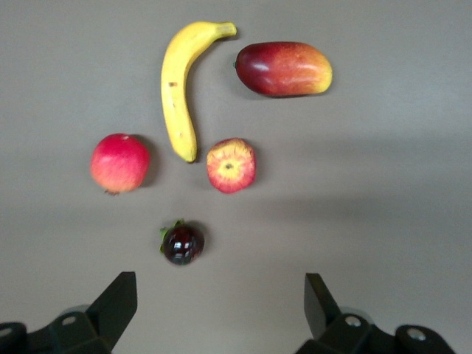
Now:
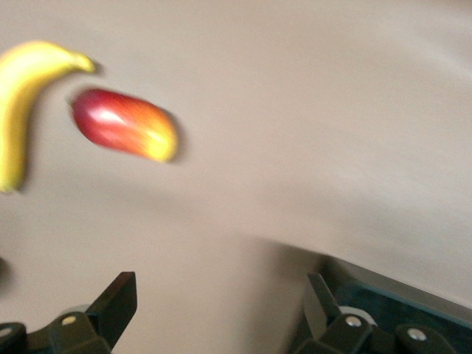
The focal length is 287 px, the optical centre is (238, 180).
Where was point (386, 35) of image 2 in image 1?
out of view
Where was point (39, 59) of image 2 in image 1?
[195, 36]
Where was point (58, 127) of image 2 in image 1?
[215, 94]
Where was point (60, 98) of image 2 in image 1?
[209, 68]
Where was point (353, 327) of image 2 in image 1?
on the gripper
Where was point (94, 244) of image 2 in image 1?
[271, 184]
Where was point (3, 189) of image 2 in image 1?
[191, 158]
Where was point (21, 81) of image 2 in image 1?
[185, 60]
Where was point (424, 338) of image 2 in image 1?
on the gripper
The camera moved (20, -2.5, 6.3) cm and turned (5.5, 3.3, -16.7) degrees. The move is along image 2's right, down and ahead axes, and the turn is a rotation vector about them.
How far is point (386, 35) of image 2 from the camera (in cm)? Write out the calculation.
Same point in image 1: out of view, so can't triangulate
Estimated depth ≈ 33.1 cm
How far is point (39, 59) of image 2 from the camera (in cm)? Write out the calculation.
Same point in image 1: (195, 36)
Lens distortion: small
Corrected for the turn = (195, 36) rotated by (-5.5, -3.3, 16.7) degrees = (218, 60)
Shift in x = 218 - 39 = 179 px
Pixels from centre = 218 - 238 = -20 px
Depth = (focal length × move right - pixels from centre × move ahead) / shift = (287 × 20 - (-20) × 6.3) / 179 = (5740 - (-126)) / 179 = 5866 / 179 = 32.8 cm
